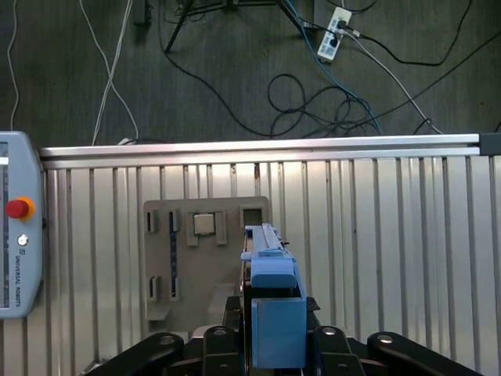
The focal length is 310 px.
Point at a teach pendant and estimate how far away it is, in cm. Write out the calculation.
Pixel: (16, 259)
Endpoints: (21, 131), (21, 317)
Size in pixels = 317 - 131 = 186 px
Real size: about 29.4 cm
Depth = focal length * real size / size in pixels = 310 * 29.4 / 186 = 49.0 cm
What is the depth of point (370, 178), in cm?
52.4
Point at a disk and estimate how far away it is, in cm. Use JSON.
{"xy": [273, 270], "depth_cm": 12.6}
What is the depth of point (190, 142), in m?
1.371
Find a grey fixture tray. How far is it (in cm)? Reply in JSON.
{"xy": [181, 236], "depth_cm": 51.1}
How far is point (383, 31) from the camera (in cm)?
138.2
